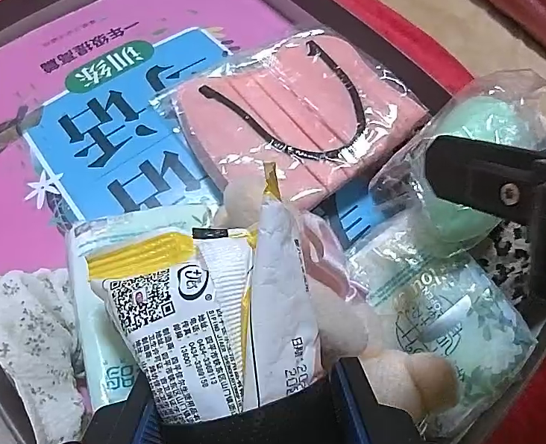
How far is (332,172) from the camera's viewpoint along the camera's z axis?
18.9 cm

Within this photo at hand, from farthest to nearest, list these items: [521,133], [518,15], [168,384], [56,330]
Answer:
1. [518,15]
2. [521,133]
3. [56,330]
4. [168,384]

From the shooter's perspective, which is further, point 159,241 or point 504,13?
point 504,13

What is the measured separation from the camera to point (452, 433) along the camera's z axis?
0.474ft

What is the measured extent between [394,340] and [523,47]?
290 millimetres

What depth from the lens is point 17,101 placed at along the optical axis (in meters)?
0.20

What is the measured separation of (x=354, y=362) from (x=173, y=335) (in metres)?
0.04

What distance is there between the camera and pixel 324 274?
0.12 meters

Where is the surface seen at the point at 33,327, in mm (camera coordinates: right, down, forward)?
(-66, 29, 112)

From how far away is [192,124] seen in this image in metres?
0.20

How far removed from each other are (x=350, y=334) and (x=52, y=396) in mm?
83

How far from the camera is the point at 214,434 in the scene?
0.288ft

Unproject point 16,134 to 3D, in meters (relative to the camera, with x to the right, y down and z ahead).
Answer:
(-0.124, -0.044, 0.197)

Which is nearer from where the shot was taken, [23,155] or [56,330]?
[56,330]

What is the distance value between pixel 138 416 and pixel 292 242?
0.05 meters

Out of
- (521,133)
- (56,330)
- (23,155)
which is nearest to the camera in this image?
(56,330)

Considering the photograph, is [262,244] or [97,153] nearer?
[262,244]

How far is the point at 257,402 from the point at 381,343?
58 millimetres

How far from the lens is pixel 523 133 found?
0.486ft

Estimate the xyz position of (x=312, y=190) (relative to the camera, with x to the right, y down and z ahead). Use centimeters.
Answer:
(1.6, -1.3, 18.5)

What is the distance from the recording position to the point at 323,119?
0.658 feet

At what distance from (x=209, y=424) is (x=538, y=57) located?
1.198 ft

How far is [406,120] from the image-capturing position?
0.20m
